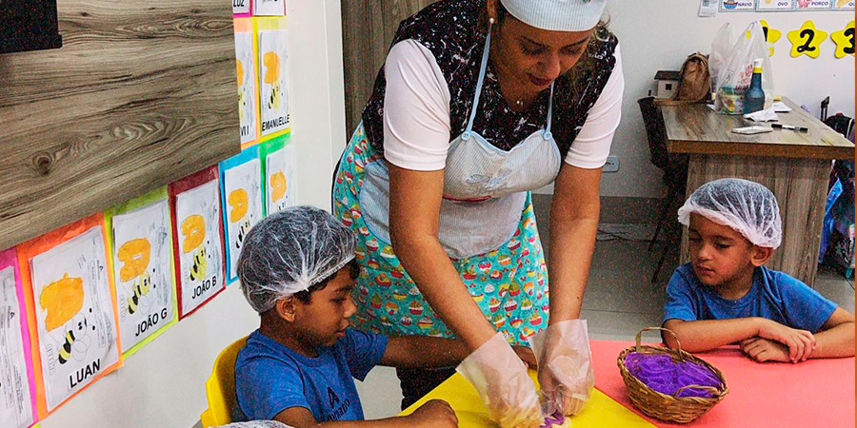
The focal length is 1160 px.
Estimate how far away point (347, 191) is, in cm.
225.4
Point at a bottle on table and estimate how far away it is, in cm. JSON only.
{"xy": [754, 90], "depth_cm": 435.6}
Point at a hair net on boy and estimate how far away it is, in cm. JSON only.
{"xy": [291, 254], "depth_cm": 208.3}
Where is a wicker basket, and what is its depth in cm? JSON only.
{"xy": [665, 400], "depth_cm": 192.8}
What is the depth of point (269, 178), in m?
3.29
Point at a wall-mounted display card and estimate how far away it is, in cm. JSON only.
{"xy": [69, 310], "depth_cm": 231.0}
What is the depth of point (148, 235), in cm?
259.3
